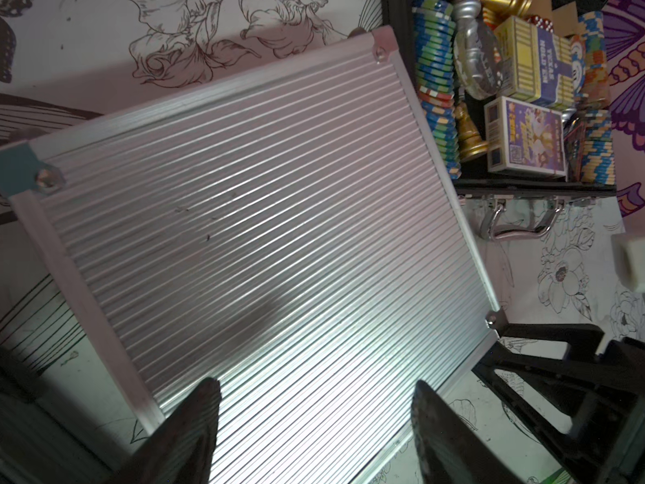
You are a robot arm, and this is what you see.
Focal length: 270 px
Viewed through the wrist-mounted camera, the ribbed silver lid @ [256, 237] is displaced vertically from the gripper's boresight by 28 mm up.
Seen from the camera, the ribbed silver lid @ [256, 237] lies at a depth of 134 mm.
